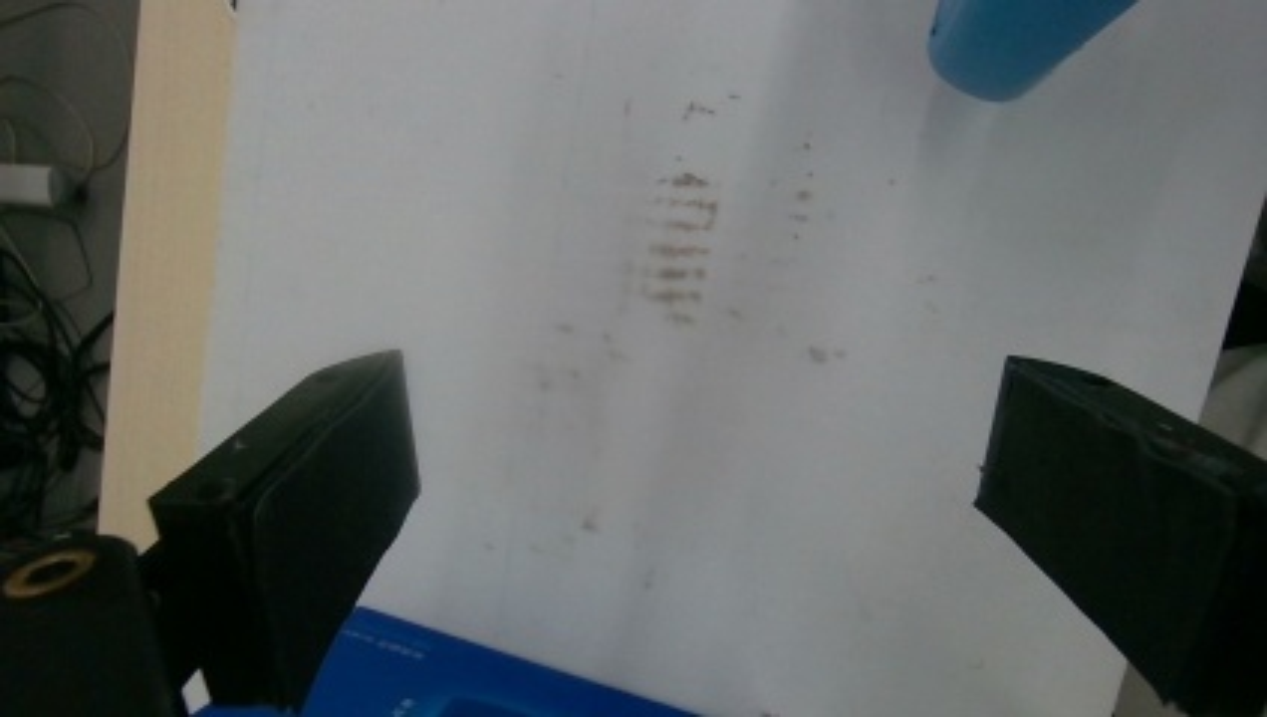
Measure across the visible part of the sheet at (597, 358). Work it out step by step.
True span ≈ 50.6 cm
Edge pixels: (210, 358), (1214, 358)
Apparent span = 1214 - 210 = 1004 px
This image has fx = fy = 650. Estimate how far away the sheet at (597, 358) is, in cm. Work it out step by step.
Depth = focal length · true span / apparent span = 650 · 50.6 / 1004 = 32.8 cm
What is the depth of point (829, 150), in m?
0.300
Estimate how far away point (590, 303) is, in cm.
32.8
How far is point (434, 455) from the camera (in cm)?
35.1
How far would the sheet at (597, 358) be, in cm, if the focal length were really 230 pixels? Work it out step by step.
Depth = focal length · true span / apparent span = 230 · 50.6 / 1004 = 11.6 cm
